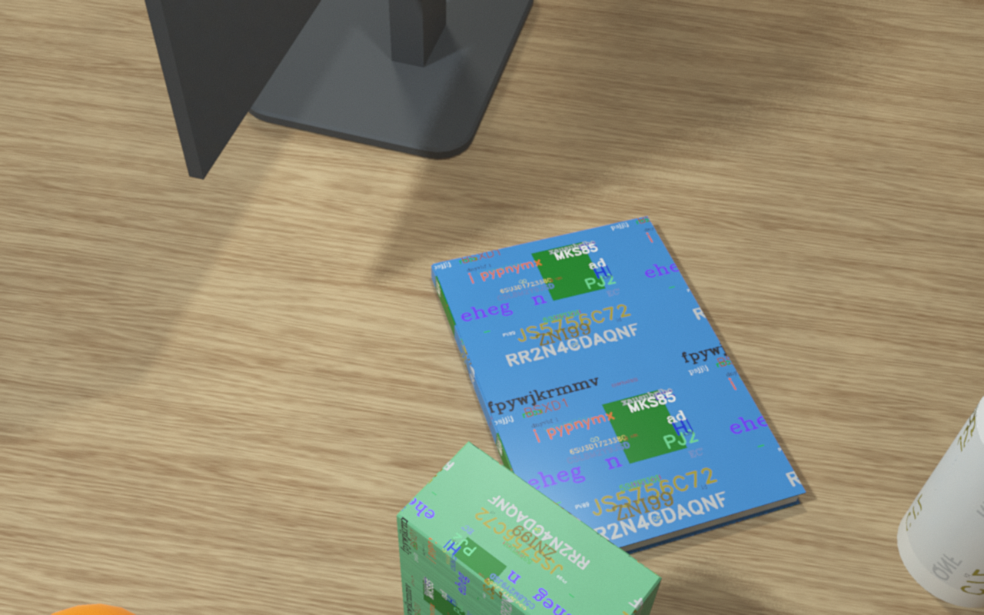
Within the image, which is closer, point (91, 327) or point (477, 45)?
point (91, 327)

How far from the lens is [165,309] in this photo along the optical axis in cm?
66.5

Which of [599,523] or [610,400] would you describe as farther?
[610,400]

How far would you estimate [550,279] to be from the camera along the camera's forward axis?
67.2cm

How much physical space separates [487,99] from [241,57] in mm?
259

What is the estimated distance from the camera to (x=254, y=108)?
0.770m

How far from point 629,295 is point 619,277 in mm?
15

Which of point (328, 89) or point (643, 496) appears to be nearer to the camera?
point (643, 496)

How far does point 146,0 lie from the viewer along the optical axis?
469mm

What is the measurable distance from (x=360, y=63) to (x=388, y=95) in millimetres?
42

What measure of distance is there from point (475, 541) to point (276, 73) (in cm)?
50.8

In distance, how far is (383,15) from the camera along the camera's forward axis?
841 mm

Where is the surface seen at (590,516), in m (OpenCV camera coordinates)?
(0.051, 0.109, 0.569)

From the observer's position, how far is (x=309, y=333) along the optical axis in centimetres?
65.6

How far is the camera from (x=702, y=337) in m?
0.647

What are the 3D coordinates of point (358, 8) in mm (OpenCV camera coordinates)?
(-103, -231, 846)

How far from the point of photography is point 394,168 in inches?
29.47
